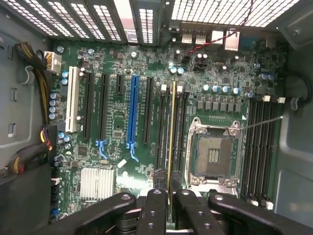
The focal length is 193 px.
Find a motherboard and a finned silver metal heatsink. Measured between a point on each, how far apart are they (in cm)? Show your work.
Motherboard: at (117, 122), depth ≈ 26.8 cm
Finned silver metal heatsink: at (97, 183), depth ≈ 26.0 cm
Offset in the image plane ≈ 8.6 cm
Depth offset = 26.8 - 26.0 = 0.8 cm
Distance = √(offset in the image plane² + depth offset²) = √(8.6² + 0.8²) = 8.6 cm
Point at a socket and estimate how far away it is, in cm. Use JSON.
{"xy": [214, 155], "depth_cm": 26.9}
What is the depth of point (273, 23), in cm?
21.3
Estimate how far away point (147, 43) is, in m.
0.255
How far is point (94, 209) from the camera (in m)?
0.089
